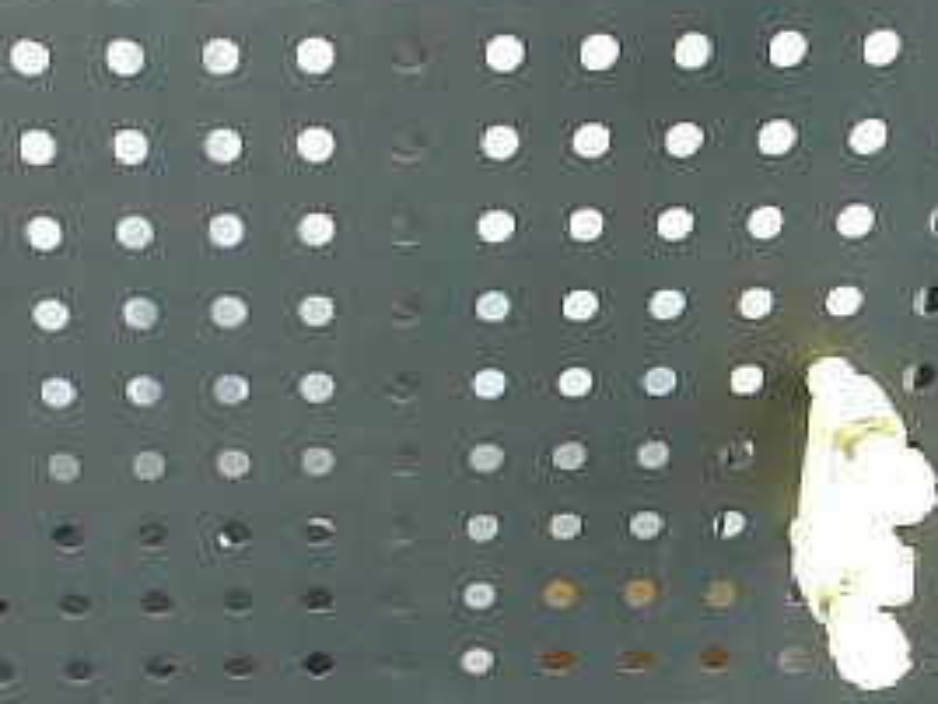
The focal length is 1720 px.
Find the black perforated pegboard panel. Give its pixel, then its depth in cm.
(5, 411), 31.5 cm
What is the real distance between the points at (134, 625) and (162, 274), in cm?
7.5
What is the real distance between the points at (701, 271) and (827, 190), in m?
0.026
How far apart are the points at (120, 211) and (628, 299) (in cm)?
9.1
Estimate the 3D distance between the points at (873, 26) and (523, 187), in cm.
6.4
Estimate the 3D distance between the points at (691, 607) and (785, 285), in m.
0.070
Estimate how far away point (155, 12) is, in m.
0.283
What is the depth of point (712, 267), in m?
0.306
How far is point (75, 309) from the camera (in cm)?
30.6
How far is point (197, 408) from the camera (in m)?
0.317
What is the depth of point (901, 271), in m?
0.308
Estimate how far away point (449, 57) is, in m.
0.288
